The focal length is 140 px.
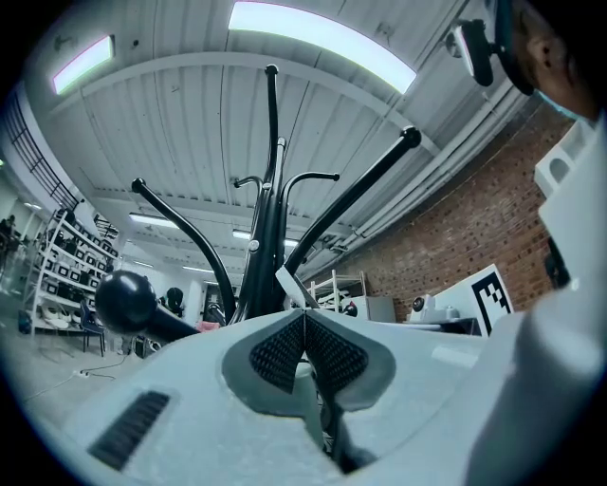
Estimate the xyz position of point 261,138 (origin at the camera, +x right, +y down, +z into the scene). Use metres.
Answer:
(-0.455, -1.071, 1.313)

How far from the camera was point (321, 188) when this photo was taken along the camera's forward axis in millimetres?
1966

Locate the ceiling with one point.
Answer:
[189, 103]

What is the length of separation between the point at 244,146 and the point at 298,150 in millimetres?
611

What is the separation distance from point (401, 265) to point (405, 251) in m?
0.211

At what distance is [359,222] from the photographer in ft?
8.859

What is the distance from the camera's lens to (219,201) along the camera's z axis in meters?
2.131

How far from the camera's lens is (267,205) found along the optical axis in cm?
18.2

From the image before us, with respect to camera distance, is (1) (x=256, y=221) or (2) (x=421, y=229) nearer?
(1) (x=256, y=221)

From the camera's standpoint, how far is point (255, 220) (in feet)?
0.569

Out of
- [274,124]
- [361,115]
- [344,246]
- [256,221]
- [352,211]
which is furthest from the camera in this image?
[344,246]

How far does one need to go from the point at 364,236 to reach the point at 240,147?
7.229 feet

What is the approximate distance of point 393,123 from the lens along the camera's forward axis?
1113 millimetres

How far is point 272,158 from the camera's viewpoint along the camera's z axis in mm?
218

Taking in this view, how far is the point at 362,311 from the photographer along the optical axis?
1.602m

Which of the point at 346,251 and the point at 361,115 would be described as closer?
the point at 361,115

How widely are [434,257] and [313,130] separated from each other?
1.992 meters

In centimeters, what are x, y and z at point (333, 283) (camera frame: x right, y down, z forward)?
(47.3, 72.1, 223.7)
